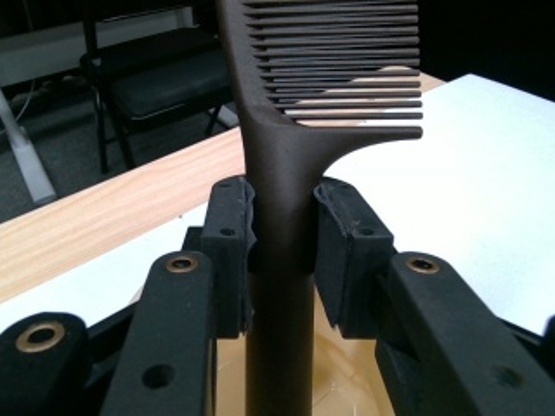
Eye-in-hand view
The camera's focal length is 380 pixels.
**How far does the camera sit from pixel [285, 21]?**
It's about 0.103 m away.

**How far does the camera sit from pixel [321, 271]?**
It's about 0.099 m away.

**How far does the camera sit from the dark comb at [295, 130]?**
It's about 0.098 m away.

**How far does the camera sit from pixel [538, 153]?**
It's about 0.346 m away.

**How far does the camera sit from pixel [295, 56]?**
It's about 0.104 m away.

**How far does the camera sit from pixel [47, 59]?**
It's about 1.286 m away.

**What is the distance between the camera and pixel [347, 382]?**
About 0.187 m.

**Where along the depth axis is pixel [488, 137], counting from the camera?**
That's 0.361 m.

